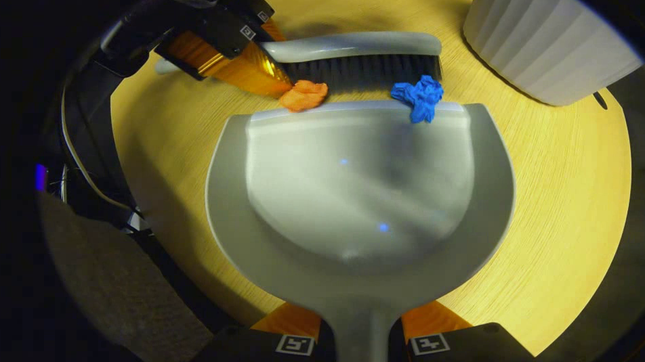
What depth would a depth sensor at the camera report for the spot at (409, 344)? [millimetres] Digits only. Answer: 57
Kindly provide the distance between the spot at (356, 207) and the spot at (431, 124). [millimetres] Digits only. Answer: 97
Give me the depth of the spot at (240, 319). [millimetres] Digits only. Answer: 166
